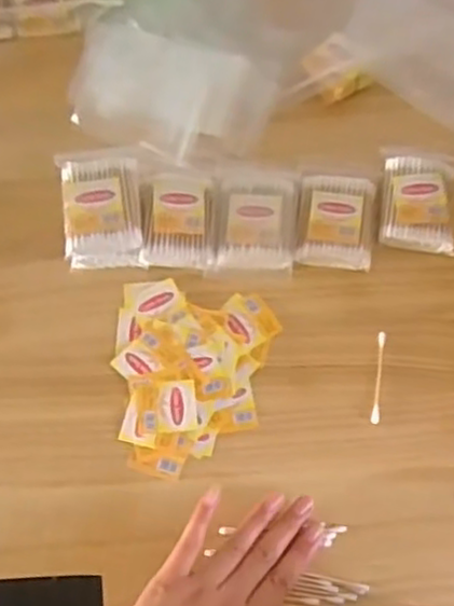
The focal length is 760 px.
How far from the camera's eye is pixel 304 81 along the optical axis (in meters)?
0.654

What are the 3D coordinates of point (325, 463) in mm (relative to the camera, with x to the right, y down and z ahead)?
(70, 115, 528)

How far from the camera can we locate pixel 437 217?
60.3 centimetres

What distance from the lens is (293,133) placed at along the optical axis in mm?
638

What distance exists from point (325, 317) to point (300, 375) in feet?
0.163

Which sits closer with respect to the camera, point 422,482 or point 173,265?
point 422,482

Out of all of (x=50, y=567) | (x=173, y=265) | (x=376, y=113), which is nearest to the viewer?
(x=50, y=567)

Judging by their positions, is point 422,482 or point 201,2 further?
point 201,2

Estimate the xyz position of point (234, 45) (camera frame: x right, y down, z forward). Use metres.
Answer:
(0.006, -0.201, 0.665)

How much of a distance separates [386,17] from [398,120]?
0.293 feet

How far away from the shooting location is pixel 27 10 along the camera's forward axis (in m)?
0.675

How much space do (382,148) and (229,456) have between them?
0.277m

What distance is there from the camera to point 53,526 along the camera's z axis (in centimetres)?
50.3

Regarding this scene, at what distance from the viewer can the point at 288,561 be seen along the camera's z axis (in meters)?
0.478

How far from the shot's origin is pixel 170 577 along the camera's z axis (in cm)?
45.7

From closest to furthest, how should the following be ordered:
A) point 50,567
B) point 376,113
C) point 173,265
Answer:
point 50,567, point 173,265, point 376,113

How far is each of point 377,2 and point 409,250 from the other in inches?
8.70

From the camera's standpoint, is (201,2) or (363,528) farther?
(201,2)

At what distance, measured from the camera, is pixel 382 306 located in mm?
577

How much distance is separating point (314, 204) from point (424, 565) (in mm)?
282

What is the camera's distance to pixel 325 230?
23.41 inches

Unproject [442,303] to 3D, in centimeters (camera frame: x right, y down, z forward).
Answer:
(16.2, 0.3, 57.8)

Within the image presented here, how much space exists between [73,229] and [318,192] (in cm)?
18.9
